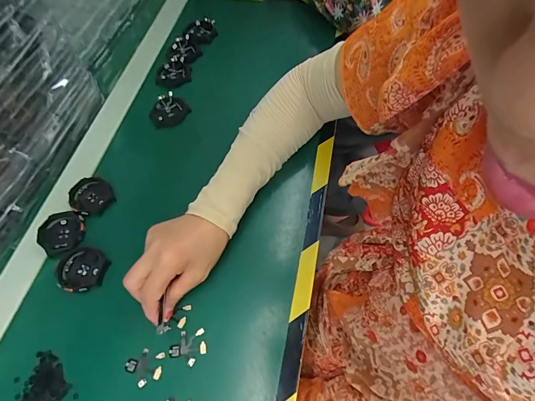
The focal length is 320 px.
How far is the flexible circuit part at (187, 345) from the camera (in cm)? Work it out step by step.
Edges: (169, 356), (204, 329)
Actual size ≈ 4.3 cm
Size in the image = √((204 - 169)² + (356 - 329)²) = 44 px
Distance = focal length × actual size / size in the image = 320 × 4.3 / 44 = 31.3 cm
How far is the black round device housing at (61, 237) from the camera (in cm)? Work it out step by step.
Edges: (37, 233), (85, 233)
Actual size ≈ 5.6 cm
Size in the image = 85 - 37 = 48 px
Distance = focal length × actual size / size in the image = 320 × 5.6 / 48 = 37.3 cm
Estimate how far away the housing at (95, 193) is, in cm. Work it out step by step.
Edges: (68, 197), (116, 197)
Actual size ≈ 5.8 cm
Size in the image = 116 - 68 = 48 px
Distance = focal length × actual size / size in the image = 320 × 5.8 / 48 = 38.7 cm
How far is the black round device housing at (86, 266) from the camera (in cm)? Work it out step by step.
Edges: (55, 270), (107, 270)
Actual size ≈ 5.7 cm
Size in the image = 107 - 55 = 52 px
Distance = focal length × actual size / size in the image = 320 × 5.7 / 52 = 35.1 cm
